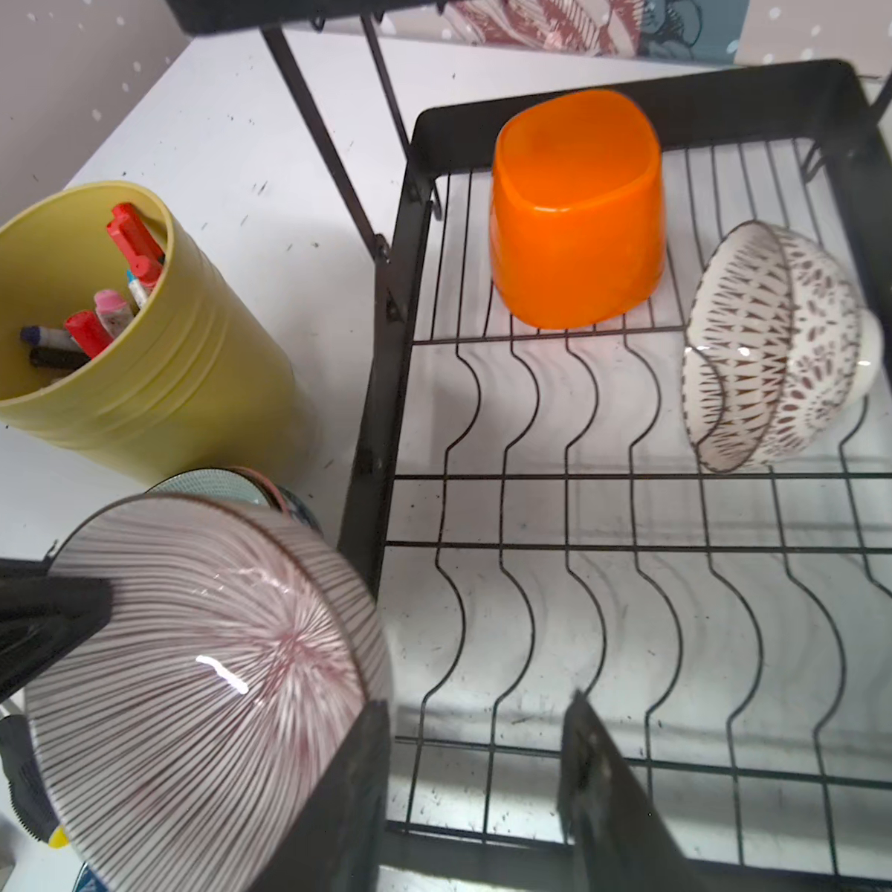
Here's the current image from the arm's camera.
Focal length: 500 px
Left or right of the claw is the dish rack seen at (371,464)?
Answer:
Left
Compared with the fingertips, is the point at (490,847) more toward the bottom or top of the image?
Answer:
Bottom
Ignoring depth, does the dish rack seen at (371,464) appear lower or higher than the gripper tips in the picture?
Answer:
Higher
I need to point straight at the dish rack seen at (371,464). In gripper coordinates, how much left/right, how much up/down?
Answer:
5.3cm to the left; 4.7cm down
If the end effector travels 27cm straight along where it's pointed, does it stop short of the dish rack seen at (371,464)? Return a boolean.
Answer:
False
